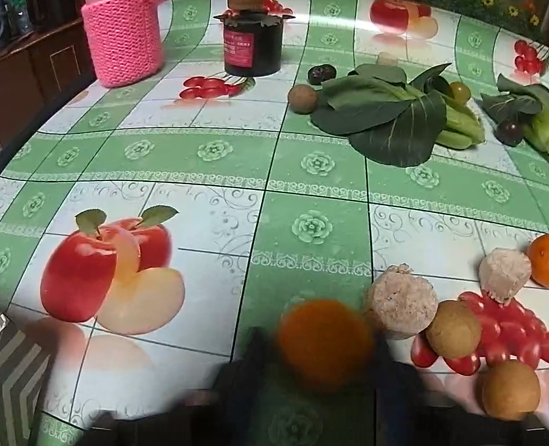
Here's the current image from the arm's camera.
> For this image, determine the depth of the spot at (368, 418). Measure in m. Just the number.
0.103
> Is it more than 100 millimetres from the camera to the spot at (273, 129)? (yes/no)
Yes.
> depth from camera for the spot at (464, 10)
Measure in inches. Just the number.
33.3
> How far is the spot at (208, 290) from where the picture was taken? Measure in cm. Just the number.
14.2
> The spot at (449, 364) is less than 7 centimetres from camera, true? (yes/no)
No.
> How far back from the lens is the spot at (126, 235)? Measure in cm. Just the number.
16.4
